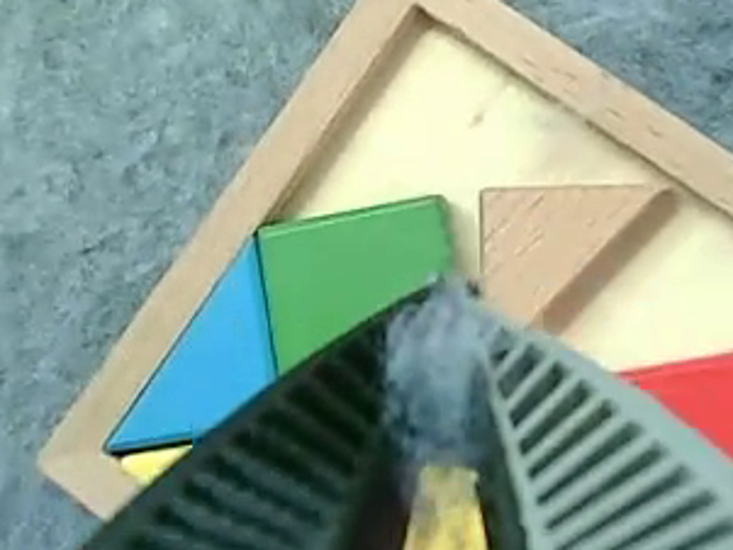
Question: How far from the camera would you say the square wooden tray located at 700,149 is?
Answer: 19.1 cm

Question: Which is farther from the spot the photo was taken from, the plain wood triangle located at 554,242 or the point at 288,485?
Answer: The plain wood triangle located at 554,242

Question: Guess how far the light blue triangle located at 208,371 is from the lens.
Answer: 21.1 cm

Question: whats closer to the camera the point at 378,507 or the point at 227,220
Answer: The point at 378,507

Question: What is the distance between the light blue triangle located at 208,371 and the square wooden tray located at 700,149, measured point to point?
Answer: 9.9 cm

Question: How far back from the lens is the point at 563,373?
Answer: 11.5 cm

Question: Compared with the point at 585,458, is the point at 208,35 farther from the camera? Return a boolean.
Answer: True

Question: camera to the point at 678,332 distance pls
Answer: 19.4 cm

